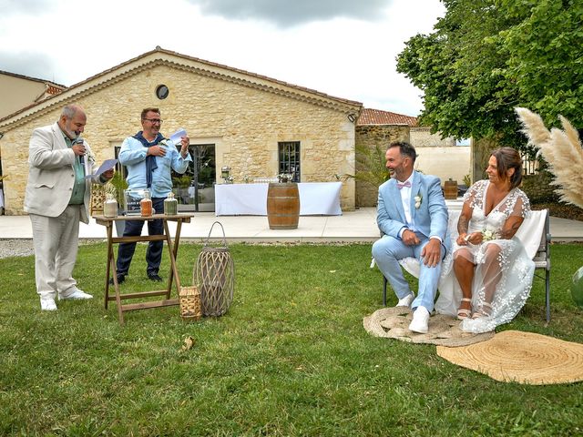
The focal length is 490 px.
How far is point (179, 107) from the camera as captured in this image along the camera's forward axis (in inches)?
653

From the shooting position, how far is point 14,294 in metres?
5.00

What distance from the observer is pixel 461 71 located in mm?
11594

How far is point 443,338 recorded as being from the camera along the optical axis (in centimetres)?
350

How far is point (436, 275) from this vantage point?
3869 mm

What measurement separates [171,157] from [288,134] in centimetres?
1096

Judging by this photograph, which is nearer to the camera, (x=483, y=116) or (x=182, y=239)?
(x=182, y=239)

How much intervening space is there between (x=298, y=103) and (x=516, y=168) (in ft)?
41.4

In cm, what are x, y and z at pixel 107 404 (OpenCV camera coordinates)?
(-93, 95, 249)

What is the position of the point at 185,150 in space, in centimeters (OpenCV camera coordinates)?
(-112, -71, 514)

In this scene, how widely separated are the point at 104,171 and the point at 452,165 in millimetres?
27850

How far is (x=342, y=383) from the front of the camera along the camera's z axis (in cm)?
269

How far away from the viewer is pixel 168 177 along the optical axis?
5430 millimetres

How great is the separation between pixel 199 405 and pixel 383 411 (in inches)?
35.6

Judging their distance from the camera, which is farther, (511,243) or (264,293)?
(264,293)

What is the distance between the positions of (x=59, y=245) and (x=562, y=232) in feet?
28.1

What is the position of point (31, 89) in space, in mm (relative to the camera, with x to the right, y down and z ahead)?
(-12408, -6150, 23344)

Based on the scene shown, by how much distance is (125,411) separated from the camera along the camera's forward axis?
7.85ft

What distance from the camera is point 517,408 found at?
238 cm

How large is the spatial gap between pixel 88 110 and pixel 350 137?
29.8 feet

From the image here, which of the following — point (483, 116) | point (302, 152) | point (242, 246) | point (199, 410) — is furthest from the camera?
point (302, 152)

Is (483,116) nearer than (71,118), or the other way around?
(71,118)

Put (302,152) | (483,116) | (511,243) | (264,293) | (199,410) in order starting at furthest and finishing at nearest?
1. (302,152)
2. (483,116)
3. (264,293)
4. (511,243)
5. (199,410)
